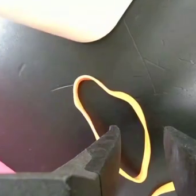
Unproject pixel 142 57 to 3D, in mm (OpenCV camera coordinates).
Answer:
(28, -25, 115)

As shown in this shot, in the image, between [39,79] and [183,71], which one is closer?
[183,71]

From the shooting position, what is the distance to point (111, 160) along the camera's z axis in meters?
0.075

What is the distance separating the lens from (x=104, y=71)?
122 mm

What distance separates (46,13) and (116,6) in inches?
1.90

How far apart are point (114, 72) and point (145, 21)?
3.7 cm

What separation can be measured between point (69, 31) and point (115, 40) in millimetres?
29

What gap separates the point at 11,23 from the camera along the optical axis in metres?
0.138

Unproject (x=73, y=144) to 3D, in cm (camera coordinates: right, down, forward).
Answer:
(-1.6, 3.2, 13.1)

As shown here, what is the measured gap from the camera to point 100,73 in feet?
0.404

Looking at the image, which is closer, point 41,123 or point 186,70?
point 186,70

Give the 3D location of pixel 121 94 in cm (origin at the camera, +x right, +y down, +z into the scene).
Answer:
(1.5, -0.3, 11.9)

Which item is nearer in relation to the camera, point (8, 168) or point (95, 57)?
point (95, 57)

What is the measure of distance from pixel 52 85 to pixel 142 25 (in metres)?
0.071

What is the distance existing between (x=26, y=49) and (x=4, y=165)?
8.5 centimetres

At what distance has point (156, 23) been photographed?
112mm

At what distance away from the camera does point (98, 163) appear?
0.064 m

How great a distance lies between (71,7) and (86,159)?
0.095 meters

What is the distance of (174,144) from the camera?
3.25 inches

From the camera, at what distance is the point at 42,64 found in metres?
0.133

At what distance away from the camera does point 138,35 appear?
0.115m
